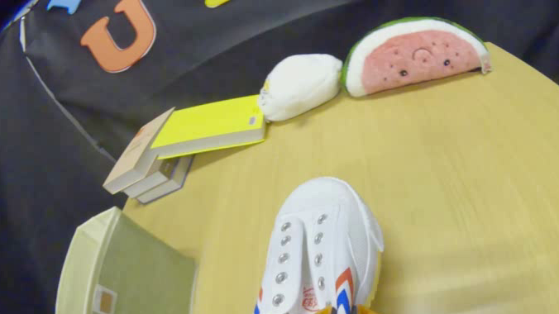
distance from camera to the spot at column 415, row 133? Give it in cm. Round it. Along the camera's viewing axis, the spot at column 415, row 133 is 28 centimeters out.
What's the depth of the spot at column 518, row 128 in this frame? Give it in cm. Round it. The spot at column 518, row 128 is at a depth of 21 centimeters.
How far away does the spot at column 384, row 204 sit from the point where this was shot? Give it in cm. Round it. Relative to the camera, the spot at column 384, row 204 sits at a depth of 24 centimeters.
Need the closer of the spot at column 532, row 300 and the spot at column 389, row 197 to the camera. Of the spot at column 532, row 300 and the spot at column 389, row 197, nearest the camera position is the spot at column 532, row 300.
